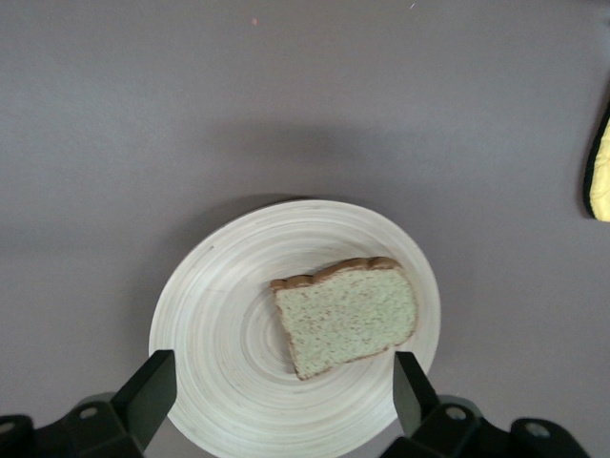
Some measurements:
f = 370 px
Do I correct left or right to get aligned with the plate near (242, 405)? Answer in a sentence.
With the gripper as reference, the plate near (242, 405) sits to the left.
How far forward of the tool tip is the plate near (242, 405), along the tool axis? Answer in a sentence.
Counting only the direction the gripper points, the plate near (242, 405) is ahead of the jaw tips by 22.6 centimeters.
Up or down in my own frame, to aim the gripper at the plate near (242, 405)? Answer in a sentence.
In the end effector's frame, the vertical direction toward the plate near (242, 405) is down.
